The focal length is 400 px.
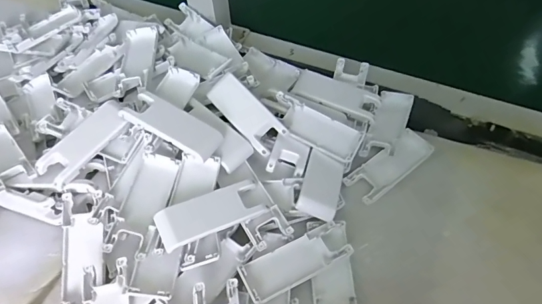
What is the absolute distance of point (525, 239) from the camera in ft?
1.45

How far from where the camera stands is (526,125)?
0.47 m

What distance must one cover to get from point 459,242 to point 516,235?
62 millimetres

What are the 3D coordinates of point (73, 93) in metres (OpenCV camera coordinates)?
(-0.230, -0.068, 0.463)

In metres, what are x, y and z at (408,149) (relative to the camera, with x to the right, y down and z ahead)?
(0.151, -0.003, 0.438)

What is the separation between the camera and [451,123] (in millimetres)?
477

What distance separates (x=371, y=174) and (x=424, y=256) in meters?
0.10

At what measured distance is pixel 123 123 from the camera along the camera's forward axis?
40.5 centimetres

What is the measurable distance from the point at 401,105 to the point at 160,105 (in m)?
0.28

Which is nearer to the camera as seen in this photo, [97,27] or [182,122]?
[182,122]

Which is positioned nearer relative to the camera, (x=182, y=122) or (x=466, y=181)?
(x=182, y=122)

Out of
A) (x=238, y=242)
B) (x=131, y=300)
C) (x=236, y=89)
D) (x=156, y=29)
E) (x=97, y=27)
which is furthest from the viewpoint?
(x=97, y=27)

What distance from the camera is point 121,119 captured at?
40.7 cm

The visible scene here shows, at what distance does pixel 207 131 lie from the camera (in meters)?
0.40

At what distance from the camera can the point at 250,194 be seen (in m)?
0.40

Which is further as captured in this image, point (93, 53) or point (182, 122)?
point (93, 53)

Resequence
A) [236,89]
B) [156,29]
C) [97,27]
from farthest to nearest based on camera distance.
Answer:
[97,27] > [156,29] > [236,89]

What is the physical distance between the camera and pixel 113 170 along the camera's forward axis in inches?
16.14

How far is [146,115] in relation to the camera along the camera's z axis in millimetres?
400

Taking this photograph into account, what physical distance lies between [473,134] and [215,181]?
1.002 feet

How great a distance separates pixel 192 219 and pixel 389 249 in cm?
20.2

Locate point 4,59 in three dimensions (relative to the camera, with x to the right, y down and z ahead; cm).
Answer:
(-36.1, -12.6, 53.8)

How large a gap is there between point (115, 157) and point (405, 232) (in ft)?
1.02
